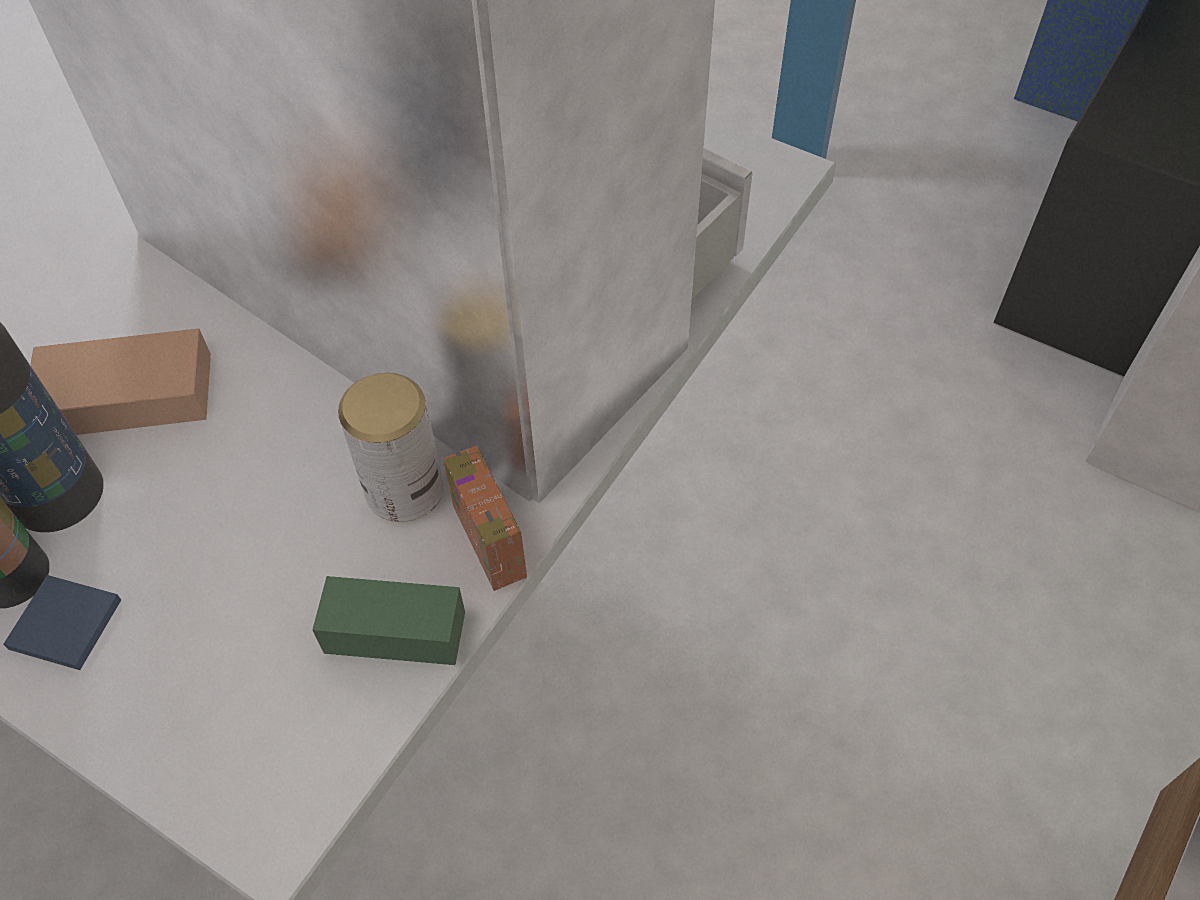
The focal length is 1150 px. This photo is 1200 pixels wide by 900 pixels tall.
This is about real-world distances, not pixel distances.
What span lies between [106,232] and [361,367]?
35.3cm

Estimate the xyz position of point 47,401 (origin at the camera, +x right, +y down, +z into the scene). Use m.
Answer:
(-0.422, -0.037, 0.882)

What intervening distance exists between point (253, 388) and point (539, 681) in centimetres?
79.7

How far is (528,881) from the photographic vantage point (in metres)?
1.531

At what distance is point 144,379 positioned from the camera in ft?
3.269

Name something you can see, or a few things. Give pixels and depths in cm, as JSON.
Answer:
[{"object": "block", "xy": [390, 620], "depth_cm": 85.8}]

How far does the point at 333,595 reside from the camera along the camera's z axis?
87.1cm

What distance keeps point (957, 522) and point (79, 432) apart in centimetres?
132.6

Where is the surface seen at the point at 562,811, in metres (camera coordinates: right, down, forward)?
(-0.051, 0.496, 1.584)

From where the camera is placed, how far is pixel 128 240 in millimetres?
1145

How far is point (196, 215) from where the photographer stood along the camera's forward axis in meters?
1.012

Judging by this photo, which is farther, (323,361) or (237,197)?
(323,361)

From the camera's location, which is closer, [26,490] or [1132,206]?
[26,490]

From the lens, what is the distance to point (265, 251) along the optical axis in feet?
3.171

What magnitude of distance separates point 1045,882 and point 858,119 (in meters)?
1.532

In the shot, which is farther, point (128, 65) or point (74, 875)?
point (74, 875)

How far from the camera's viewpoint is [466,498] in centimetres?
88.1

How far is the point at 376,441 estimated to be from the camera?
33.73 inches
